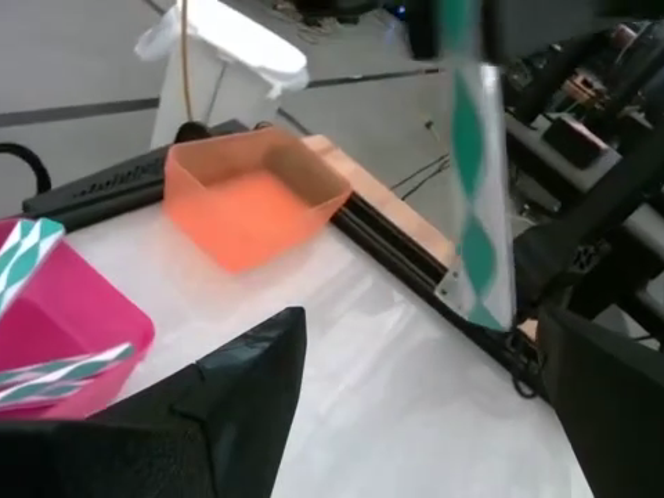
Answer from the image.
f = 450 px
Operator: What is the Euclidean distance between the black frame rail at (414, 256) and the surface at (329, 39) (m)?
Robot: About 3.846 m
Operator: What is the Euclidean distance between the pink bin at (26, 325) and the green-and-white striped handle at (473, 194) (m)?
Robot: About 0.336 m
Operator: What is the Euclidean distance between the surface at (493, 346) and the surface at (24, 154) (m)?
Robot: About 1.258 m
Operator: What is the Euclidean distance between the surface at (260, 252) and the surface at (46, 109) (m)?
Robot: About 1.761 m
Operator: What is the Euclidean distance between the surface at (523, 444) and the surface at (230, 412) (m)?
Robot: About 0.486 m
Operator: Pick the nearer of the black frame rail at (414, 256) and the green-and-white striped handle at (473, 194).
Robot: The green-and-white striped handle
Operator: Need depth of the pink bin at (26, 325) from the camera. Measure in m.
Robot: About 0.327 m
